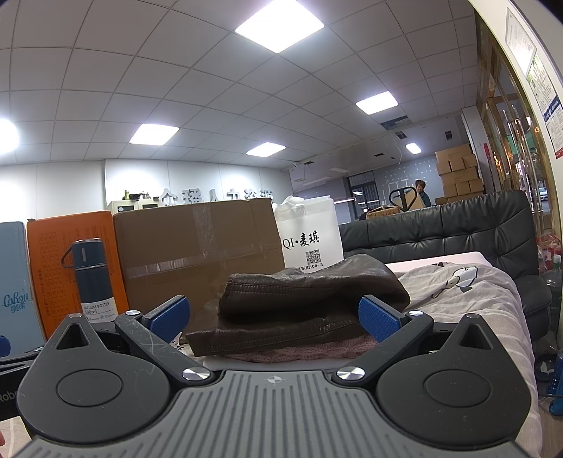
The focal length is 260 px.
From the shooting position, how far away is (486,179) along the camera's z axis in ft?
10.50

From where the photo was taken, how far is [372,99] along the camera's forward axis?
10.720ft

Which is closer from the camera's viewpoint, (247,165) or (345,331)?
(345,331)

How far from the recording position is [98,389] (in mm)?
44

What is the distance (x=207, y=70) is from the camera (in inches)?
89.01

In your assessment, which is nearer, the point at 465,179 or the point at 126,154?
the point at 465,179

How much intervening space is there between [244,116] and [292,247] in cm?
314.3

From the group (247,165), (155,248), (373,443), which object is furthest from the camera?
(247,165)

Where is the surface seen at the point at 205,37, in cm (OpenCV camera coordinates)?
(-58.8, -169.8, 174.7)

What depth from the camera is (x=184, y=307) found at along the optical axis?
12.1cm

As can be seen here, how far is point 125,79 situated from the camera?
1.97 meters

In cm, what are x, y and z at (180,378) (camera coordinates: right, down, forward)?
(-2.4, 3.7, 5.7)

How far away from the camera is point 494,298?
0.837ft

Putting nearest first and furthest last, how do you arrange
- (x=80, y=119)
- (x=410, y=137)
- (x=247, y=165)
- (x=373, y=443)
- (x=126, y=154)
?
(x=373, y=443), (x=80, y=119), (x=126, y=154), (x=410, y=137), (x=247, y=165)

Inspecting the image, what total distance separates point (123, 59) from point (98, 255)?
7.548 feet

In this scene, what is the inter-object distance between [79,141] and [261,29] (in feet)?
9.20

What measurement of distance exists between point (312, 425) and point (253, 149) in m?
5.01

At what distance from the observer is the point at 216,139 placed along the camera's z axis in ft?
13.26

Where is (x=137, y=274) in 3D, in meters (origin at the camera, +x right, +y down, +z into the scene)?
(-0.294, 0.088, 0.508)

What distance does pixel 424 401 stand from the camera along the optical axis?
4.3cm

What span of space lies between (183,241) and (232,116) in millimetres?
3256

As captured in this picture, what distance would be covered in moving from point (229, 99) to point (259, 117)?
71.4 centimetres

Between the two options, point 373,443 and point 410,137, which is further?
point 410,137
